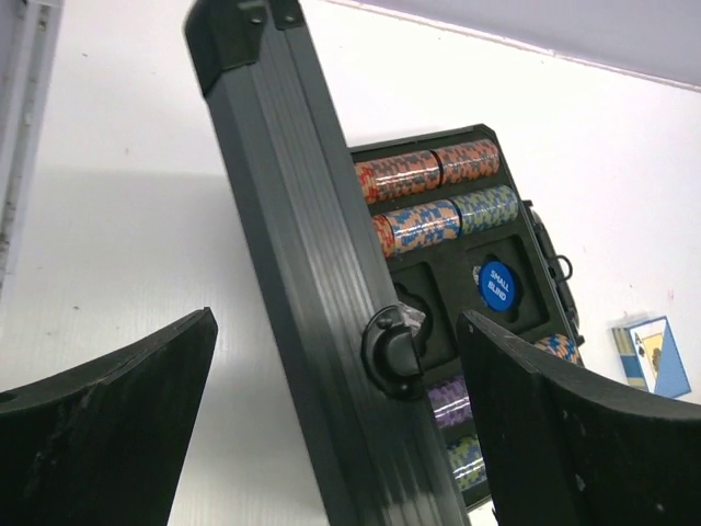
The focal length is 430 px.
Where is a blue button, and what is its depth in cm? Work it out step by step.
Position in the image: (497, 287)
Endpoints: (486, 264), (508, 308)
Span in the image = sqrt((508 - 486)^2 + (308 - 264)^2) = 49 px
True span ≈ 4.8 cm
Distance = focal length * true span / span in the image = 430 * 4.8 / 49 = 42.1 cm
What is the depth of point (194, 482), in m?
0.355
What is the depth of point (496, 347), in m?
0.110
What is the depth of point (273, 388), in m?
0.389
